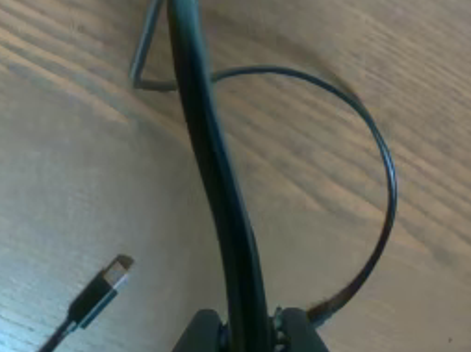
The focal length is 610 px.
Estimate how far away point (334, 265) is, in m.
0.395
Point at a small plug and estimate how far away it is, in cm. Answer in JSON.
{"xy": [101, 289], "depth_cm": 35.1}
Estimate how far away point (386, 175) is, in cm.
41.5
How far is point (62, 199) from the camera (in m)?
0.351
